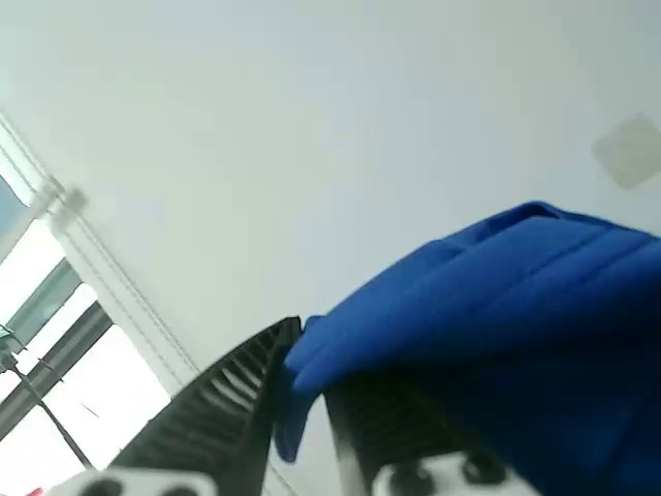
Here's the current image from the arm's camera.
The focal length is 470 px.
Report the depth value at the spot at x=278, y=259.
718 mm
The spot at x=583, y=195 vs the spot at x=387, y=74: is the first one farther from the camera?
No
how far the spot at x=278, y=259 from the spot at x=63, y=165
488 mm
Which is the far one, the spot at x=63, y=165 or the spot at x=167, y=478?
The spot at x=63, y=165
If you measured straight from the spot at x=121, y=63 to the spot at x=583, y=195 with a ruler, what would you get?
770 mm
Tell me the distance from the viewpoint to the spot at x=121, y=63.
831 mm
So how far away from us is the spot at x=510, y=86 in this picture?
585 mm
What's the length of the vector from the spot at x=167, y=478 to the spot at x=387, y=74?
646 mm
